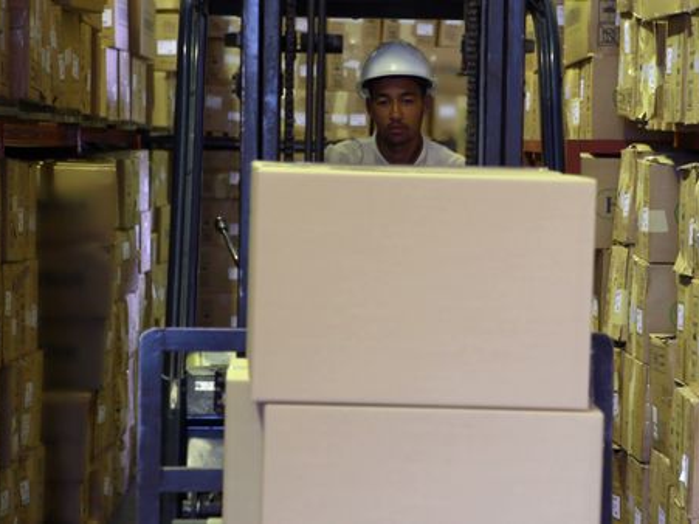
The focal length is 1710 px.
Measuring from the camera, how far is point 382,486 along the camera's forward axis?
294 centimetres

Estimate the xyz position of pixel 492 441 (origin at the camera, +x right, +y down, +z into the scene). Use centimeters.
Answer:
(24, 31, 292)

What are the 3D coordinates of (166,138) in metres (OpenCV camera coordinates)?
(-1.19, -0.80, 11.17)

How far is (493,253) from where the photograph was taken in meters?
2.90

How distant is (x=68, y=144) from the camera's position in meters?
8.39

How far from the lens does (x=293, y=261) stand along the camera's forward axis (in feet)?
9.54

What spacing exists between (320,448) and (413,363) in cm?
22

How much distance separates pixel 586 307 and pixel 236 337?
85 cm

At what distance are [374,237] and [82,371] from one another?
16.7 ft

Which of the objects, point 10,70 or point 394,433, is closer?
point 394,433

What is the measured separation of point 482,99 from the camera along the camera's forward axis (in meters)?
4.20

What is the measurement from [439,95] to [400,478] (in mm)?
7306

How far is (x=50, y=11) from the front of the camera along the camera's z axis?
691cm

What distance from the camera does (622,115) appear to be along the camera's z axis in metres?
7.53

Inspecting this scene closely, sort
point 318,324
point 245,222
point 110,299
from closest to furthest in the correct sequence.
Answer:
1. point 318,324
2. point 245,222
3. point 110,299

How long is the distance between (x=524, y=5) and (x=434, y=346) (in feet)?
5.08

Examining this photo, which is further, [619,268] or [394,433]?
[619,268]

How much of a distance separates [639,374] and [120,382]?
3026 mm

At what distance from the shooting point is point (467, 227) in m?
2.90

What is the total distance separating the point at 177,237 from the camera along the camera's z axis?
4234mm

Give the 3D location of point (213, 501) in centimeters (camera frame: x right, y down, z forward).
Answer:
(-34, 59, 424)

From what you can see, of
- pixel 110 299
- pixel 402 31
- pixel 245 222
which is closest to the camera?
pixel 245 222
